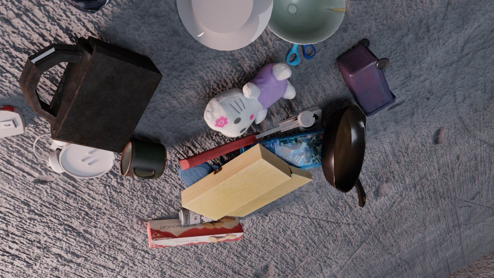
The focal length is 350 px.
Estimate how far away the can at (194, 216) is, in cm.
100.9
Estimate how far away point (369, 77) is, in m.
0.81
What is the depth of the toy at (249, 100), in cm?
77.6
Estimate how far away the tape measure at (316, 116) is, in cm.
92.6
